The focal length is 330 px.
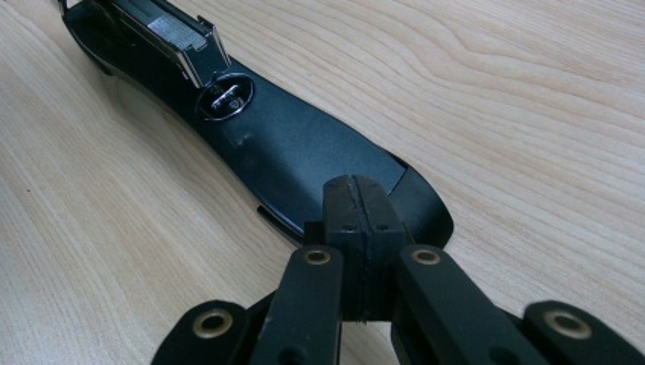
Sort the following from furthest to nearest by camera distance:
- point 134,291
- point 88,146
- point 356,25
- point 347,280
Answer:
point 356,25, point 88,146, point 134,291, point 347,280

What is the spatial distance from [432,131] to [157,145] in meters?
0.129

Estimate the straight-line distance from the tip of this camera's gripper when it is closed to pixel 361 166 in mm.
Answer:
14

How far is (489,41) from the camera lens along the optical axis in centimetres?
16.8

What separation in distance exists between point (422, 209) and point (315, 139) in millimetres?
50

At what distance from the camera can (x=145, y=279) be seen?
12.8 cm

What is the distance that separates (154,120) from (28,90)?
8.9 centimetres

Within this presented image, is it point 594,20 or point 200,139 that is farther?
point 594,20

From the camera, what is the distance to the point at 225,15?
0.663 ft

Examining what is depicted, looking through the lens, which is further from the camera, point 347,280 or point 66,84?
point 66,84

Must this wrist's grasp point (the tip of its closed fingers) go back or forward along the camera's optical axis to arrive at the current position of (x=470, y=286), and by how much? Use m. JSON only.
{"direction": "back", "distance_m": 0.054}

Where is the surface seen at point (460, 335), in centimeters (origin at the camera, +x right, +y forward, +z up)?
(2.0, 4.7, -2.2)

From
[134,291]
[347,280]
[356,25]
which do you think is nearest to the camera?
[347,280]

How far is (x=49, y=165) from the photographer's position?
0.527ft

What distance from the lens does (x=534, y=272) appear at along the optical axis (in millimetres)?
114

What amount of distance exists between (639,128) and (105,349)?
0.225 meters

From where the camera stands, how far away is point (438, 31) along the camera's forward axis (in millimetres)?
176

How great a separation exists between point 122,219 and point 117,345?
0.051 meters

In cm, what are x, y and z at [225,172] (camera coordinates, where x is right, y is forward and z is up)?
(-4.3, 14.8, 0.4)

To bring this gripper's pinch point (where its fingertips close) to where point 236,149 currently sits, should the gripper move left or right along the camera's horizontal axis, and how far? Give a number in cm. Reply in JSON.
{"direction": "left", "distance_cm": 4.4}

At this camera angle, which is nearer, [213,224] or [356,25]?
[213,224]

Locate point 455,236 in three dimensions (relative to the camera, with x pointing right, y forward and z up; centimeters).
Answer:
(5.0, 12.3, -2.0)

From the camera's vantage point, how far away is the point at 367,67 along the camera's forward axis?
0.169 meters

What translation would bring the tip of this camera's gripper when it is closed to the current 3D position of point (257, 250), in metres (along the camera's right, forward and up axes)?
(-0.034, 0.017, -0.020)

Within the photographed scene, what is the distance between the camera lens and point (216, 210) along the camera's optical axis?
0.139 meters

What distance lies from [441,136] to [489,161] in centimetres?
2.2

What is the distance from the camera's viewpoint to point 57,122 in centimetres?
17.4
